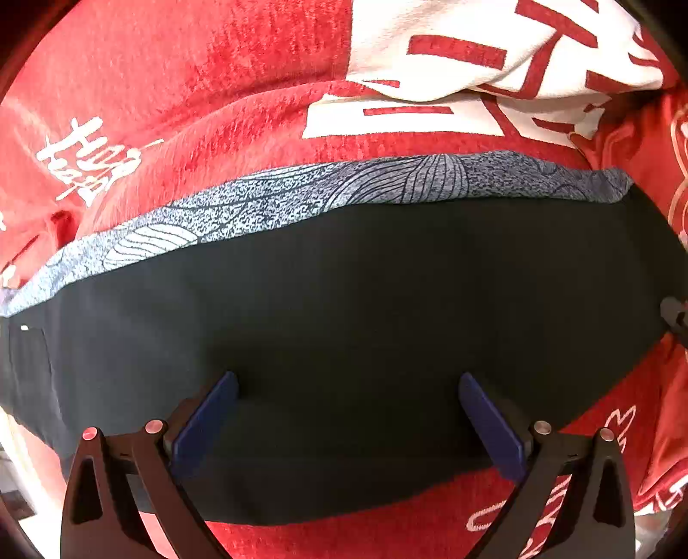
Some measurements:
Taking depth into account, what's the distance between pixel (359, 110) and pixel (401, 264)? Measure in centimetres. Digits only.
Answer: 14
Work out how far pixel (359, 110) is from the camera's viewpoint. Measure in centimetres. Digits only.
Answer: 17
I want to know how far pixel (451, 446) is from the camera. Measure in centimetres. Digits only.
Answer: 10
How far is pixel (311, 235) from me, looking through this camera? Measure in centimetres. Digits only.
Answer: 13
What's the 3D distance pixel (410, 158) to pixel (451, 446)? Measure in centimetres. Digits only.
Answer: 15
